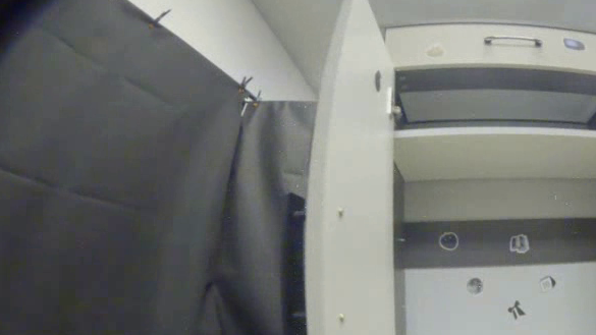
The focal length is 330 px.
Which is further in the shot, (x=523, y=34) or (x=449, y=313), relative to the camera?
(x=449, y=313)

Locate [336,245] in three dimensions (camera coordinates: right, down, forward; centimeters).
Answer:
(3.1, 7.2, 25.7)

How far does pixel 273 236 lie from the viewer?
3.542 feet

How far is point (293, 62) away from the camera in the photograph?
280.6 cm

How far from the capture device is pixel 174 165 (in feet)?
3.403

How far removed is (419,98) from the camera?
27.79 inches

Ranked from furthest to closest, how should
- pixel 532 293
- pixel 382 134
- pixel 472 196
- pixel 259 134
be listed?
pixel 259 134 → pixel 472 196 → pixel 532 293 → pixel 382 134

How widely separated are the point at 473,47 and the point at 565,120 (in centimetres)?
36.3

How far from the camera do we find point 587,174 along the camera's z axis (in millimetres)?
536

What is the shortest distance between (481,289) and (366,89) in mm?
550

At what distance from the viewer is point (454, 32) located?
1.885 ft

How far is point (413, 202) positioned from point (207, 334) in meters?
0.780

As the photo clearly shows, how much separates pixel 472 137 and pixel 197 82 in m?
1.052

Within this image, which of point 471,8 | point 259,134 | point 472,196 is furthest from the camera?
point 471,8

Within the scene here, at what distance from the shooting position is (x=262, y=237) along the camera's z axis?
108.0cm

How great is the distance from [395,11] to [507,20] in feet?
5.797

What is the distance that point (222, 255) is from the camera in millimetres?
1057

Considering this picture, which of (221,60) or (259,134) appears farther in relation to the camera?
(221,60)

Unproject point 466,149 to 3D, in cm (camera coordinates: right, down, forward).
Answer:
(30.9, -5.1, 55.8)

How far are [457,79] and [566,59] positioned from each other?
0.766 ft

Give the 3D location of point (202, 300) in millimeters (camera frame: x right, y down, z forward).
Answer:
(-340, 446, 950)

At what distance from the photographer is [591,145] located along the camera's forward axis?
16.68 inches

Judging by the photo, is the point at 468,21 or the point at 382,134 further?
the point at 468,21
